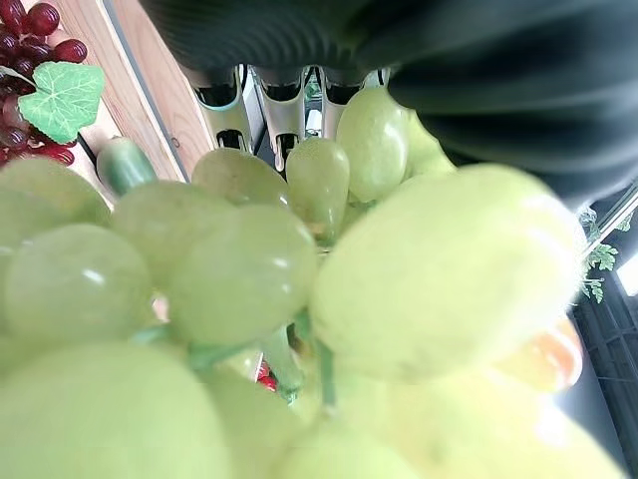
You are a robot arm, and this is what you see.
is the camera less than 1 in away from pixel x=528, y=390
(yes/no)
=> no
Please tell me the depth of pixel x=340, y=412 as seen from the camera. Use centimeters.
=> 6.2 cm
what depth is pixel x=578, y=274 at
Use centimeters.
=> 6.0 cm
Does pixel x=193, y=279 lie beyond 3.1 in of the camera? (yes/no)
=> no
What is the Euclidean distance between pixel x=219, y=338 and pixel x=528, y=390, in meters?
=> 0.065 m
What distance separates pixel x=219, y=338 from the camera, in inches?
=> 2.5 in
